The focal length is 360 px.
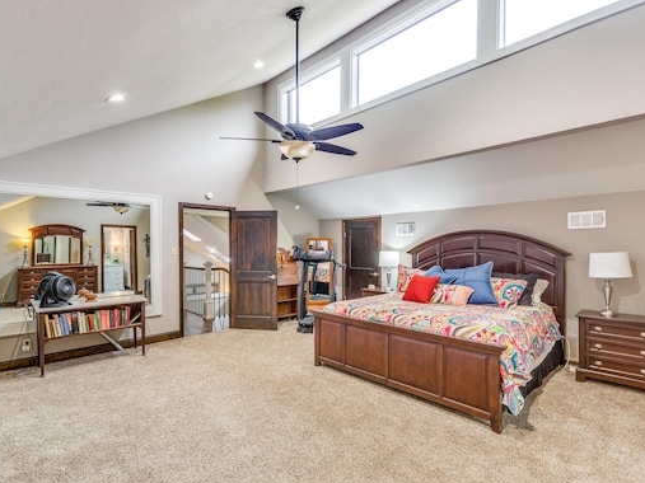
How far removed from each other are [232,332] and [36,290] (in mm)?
2617

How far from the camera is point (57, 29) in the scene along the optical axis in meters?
1.70

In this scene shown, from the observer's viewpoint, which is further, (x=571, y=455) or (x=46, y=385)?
(x=46, y=385)

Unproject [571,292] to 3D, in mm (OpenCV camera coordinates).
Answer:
(2916, 606, 4160)

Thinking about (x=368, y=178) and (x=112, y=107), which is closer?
(x=112, y=107)

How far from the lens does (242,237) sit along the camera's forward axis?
6.19 metres

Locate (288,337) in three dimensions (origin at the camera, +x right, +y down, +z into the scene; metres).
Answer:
(-0.52, 1.47, 5.54)

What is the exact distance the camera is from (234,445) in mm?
2500

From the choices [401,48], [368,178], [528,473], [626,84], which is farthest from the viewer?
[368,178]

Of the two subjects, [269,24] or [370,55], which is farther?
[370,55]

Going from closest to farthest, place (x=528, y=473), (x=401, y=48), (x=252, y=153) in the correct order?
(x=528, y=473) < (x=401, y=48) < (x=252, y=153)

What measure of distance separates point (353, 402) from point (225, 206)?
4.06 meters

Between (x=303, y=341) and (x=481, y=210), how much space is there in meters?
3.14

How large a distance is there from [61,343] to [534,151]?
19.6 feet

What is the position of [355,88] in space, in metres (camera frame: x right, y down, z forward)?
(0.47, -2.12, 5.10)

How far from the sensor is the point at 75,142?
15.4 ft

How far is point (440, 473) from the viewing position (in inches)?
84.5

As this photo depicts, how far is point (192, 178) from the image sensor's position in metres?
5.76

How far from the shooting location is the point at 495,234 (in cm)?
477

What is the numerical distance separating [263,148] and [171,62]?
3.75m

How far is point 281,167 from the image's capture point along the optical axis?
624 centimetres

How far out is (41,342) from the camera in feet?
12.9

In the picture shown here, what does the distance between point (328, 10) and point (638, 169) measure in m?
3.47
